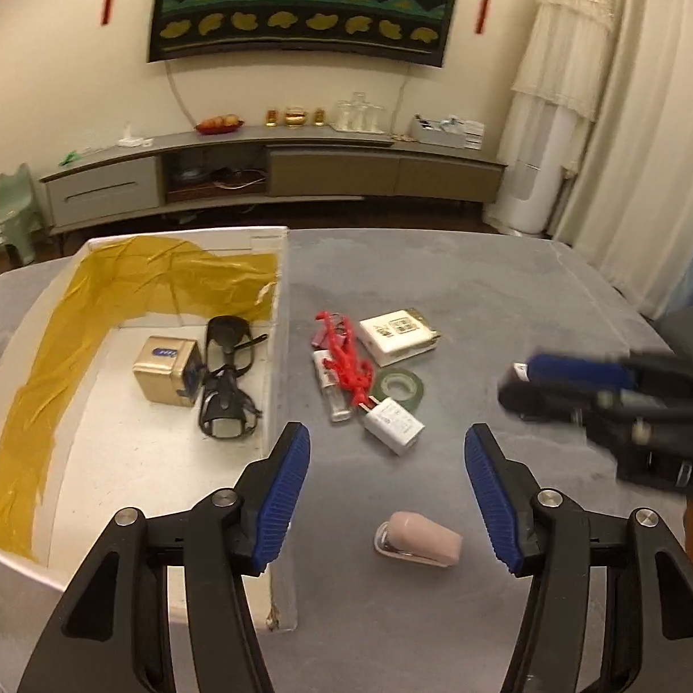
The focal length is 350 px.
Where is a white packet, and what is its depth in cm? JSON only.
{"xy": [398, 337], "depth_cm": 35.9}
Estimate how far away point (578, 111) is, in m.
1.298
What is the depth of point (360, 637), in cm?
17.1
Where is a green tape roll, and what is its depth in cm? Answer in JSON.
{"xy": [400, 385], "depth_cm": 33.8}
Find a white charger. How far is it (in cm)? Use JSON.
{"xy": [394, 426], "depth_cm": 28.4}
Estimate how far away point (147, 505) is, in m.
0.204
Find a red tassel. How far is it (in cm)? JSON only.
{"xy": [343, 357], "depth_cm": 33.6}
